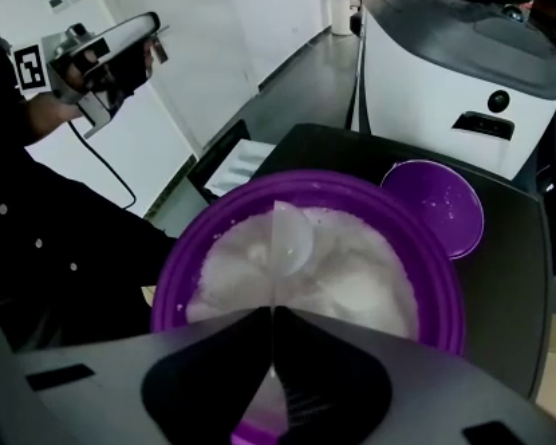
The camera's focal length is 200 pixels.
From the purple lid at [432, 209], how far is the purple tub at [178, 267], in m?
0.313 m
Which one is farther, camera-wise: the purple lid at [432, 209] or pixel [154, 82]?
Pixel [154, 82]
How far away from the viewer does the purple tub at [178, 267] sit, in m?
0.124 m
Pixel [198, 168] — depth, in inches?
16.5 in
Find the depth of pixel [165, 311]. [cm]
11.4 cm
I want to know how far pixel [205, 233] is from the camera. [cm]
13.5 cm
